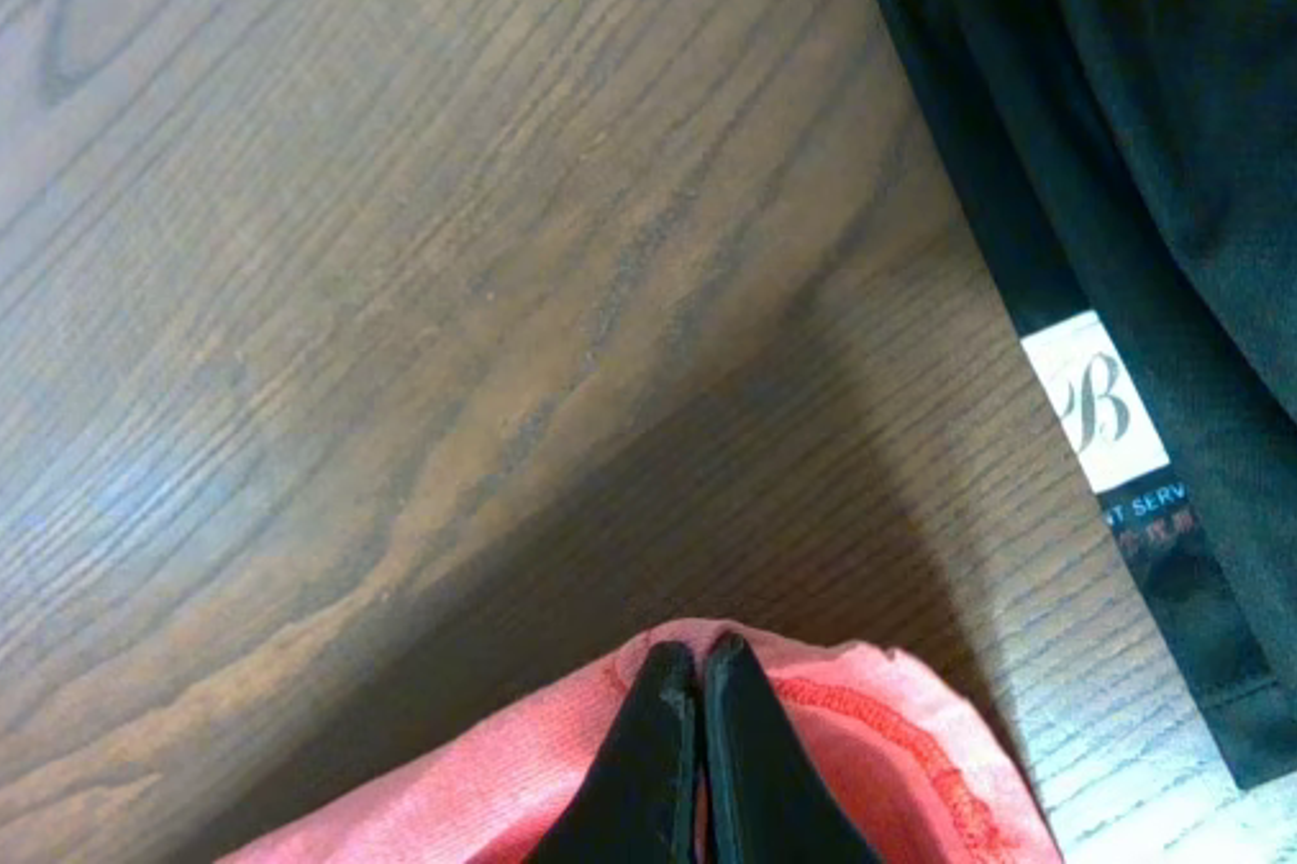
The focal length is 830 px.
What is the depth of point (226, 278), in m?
0.286
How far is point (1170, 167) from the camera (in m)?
0.163
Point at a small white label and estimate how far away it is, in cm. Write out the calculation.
Position in the image: (1075, 360)
Edges: (1058, 324), (1133, 478)
Size in the image = √((1133 − 1058)² + (478 − 324)²) = 171 px
True size ≈ 3.6 cm
Depth = focal length × true size / size in the image = 830 × 3.6 / 171 = 17.5 cm
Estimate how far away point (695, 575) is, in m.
0.216
